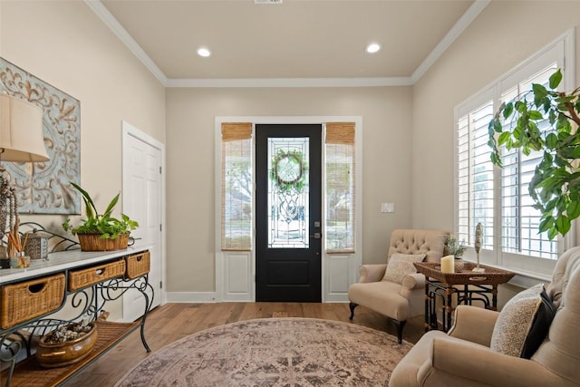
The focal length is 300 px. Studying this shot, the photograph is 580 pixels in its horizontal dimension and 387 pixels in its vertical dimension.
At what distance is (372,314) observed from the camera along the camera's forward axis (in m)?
3.49

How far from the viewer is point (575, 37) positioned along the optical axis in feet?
5.65

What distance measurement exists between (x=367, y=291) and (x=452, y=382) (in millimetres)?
1780

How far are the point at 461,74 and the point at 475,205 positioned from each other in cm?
126

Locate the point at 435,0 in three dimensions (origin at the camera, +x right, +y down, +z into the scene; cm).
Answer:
(123, -163, 255)

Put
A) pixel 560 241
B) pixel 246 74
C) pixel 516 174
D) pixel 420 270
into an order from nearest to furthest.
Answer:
pixel 560 241 < pixel 516 174 < pixel 420 270 < pixel 246 74

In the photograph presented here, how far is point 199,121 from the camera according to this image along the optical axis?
4102 millimetres

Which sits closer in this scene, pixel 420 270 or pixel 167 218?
pixel 420 270

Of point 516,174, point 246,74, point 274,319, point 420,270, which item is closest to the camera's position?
point 516,174

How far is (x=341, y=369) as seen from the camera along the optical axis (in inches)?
88.0

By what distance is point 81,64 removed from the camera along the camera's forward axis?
2469mm

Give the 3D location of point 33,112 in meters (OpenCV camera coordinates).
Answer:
(-1.22, -0.38, 1.44)

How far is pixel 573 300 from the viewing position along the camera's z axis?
1114mm

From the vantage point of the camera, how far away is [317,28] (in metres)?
2.95

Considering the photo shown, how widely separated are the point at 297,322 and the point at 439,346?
2.14m

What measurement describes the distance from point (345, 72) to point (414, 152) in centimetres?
138

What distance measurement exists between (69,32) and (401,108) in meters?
3.66

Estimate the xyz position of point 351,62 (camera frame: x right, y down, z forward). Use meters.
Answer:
(0.73, -1.57, 3.60)

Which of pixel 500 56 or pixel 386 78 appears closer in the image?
pixel 500 56

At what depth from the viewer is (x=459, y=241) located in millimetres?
2912

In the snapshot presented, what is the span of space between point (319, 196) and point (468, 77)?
6.87 ft

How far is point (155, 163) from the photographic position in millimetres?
3791

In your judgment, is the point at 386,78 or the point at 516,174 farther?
the point at 386,78
